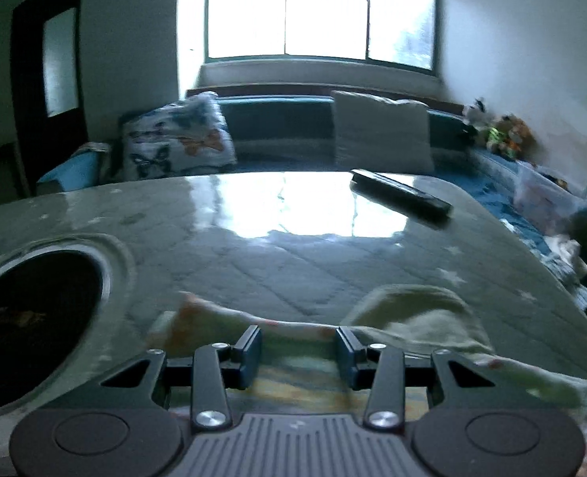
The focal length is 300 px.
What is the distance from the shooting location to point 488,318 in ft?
0.654

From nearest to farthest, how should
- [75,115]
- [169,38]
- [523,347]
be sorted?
[523,347] → [169,38] → [75,115]

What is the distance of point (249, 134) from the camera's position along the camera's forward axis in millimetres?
1681

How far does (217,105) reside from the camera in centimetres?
154.5

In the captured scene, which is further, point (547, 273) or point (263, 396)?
point (547, 273)

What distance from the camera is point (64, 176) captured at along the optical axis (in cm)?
112.9

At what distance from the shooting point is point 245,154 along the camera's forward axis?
5.536ft

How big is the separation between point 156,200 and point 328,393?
369mm

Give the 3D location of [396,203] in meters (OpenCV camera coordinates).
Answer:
(0.141, -0.050, 0.388)

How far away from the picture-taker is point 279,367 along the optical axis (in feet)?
0.492

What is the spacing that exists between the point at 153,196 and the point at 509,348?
1.544ft

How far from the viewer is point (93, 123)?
1.684 m

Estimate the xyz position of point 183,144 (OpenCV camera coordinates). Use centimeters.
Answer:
(-58.4, -50.8, 143.9)

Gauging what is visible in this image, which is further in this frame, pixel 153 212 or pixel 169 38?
pixel 169 38

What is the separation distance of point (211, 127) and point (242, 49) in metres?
1.275

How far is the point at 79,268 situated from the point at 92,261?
0.062 ft

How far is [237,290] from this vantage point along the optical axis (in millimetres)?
233

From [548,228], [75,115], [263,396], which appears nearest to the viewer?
[263,396]

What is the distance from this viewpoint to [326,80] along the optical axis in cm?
222.1

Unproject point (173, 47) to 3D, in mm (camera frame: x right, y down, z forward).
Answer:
(-785, -1275, 1529)

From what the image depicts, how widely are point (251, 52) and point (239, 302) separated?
2.636 meters

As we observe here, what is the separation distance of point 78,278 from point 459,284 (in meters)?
0.380

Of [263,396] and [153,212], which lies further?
[153,212]
